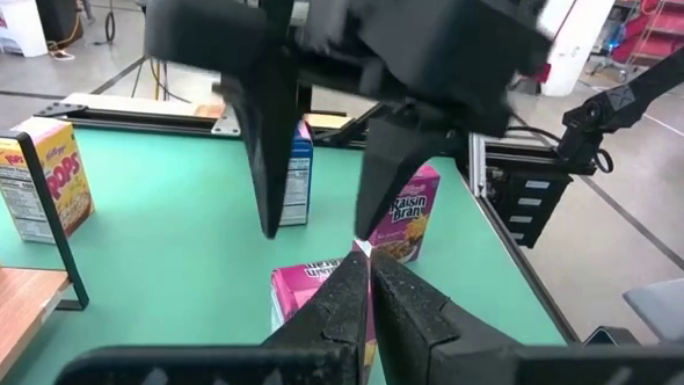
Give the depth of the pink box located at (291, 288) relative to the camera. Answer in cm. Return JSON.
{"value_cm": 24.2}
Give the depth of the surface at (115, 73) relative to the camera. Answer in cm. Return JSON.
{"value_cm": 325.6}
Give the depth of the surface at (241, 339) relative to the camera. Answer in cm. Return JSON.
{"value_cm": 34.3}
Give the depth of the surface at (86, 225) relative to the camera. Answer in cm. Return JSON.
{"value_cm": 44.4}
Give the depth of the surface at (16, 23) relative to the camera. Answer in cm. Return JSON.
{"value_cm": 323.3}
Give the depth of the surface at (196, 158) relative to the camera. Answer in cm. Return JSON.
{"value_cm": 60.0}
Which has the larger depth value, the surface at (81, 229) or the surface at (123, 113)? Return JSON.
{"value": "surface at (123, 113)"}
